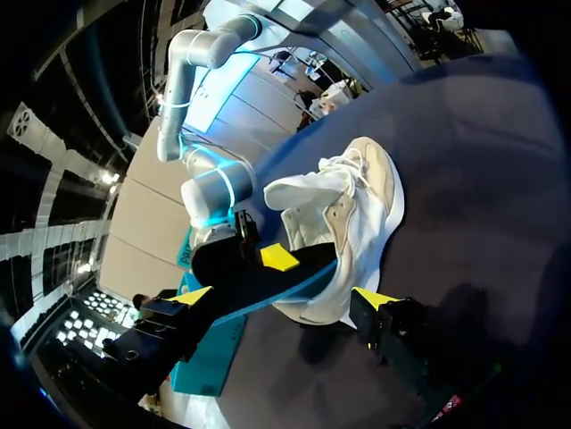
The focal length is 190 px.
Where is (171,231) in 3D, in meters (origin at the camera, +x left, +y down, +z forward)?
(1.383, 0.147, 2.038)

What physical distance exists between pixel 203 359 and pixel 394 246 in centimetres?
47.7

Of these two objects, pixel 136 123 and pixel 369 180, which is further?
pixel 136 123

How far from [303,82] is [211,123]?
1647mm

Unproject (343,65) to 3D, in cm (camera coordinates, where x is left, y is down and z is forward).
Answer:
(-26.2, -67.7, 59.8)

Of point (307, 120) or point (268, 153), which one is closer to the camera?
point (268, 153)

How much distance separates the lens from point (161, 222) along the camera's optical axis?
1956 mm

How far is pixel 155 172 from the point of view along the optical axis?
5.873 ft

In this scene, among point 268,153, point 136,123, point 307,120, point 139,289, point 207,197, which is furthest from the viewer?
point 136,123

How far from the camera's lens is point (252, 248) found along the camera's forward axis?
0.821 ft

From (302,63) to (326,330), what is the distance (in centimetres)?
285.1

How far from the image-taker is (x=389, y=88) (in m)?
0.328

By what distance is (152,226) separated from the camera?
190.3cm

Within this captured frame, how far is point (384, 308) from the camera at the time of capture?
0.225 ft

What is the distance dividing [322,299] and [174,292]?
2.042m

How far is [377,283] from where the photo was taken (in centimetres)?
20.2

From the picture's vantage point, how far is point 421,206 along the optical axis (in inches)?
7.84

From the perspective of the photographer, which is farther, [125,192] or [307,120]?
[307,120]

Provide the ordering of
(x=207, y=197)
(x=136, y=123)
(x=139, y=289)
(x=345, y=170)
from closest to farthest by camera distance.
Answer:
(x=345, y=170) < (x=207, y=197) < (x=139, y=289) < (x=136, y=123)

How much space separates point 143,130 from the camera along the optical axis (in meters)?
4.546

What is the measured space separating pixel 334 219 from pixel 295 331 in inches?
8.62

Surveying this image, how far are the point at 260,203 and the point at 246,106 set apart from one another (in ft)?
7.129

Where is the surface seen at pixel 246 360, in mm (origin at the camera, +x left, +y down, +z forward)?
(85, 326, 340)
